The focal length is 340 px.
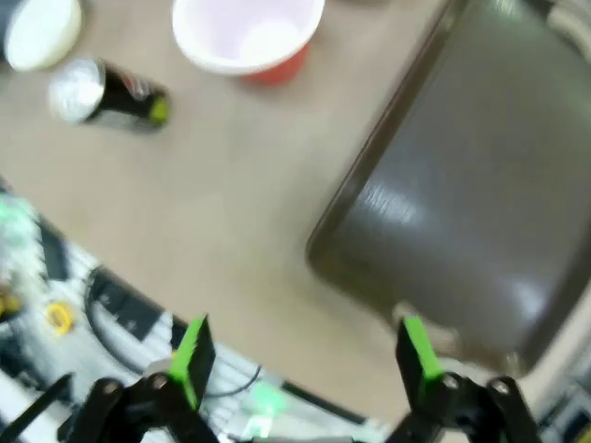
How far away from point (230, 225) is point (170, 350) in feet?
1.04

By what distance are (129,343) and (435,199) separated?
1.731ft

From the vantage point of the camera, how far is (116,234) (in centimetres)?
32.9

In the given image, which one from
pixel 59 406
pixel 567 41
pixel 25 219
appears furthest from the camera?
pixel 59 406

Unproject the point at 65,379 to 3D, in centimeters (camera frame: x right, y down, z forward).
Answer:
(-40.0, 27.1, 44.6)

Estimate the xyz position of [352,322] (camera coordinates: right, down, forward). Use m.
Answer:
(0.055, 0.099, 0.317)

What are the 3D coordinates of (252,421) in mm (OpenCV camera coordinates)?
(-74, 332, 495)

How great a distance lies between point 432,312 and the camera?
30.4cm

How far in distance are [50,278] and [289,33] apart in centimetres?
57.3

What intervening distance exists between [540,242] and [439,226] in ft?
0.39

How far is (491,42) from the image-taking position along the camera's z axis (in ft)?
0.86

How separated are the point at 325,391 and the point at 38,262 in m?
0.56

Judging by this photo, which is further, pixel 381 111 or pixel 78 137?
pixel 78 137

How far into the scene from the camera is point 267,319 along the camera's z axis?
1.069 feet

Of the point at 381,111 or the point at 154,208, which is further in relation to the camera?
the point at 154,208

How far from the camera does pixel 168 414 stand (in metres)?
0.08

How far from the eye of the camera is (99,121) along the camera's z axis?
0.22 metres

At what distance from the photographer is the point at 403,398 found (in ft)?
1.07

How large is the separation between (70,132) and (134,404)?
0.35 metres

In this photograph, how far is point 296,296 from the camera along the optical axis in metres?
0.32

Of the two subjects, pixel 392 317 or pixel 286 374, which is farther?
pixel 286 374

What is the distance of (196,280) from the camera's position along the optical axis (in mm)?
327

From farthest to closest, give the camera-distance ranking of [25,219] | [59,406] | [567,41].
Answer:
[59,406], [25,219], [567,41]
